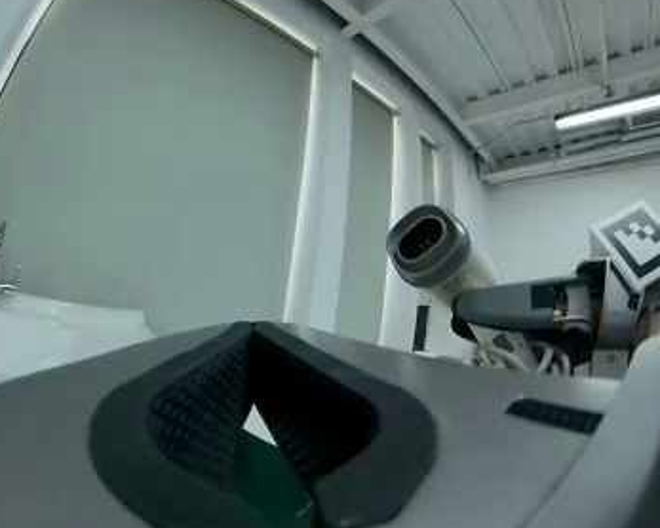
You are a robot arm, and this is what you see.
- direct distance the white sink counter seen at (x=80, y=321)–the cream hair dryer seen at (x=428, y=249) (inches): 40.3
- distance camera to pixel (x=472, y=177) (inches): 136.2
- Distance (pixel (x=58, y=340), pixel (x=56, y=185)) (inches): 22.6
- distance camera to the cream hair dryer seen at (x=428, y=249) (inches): 9.3
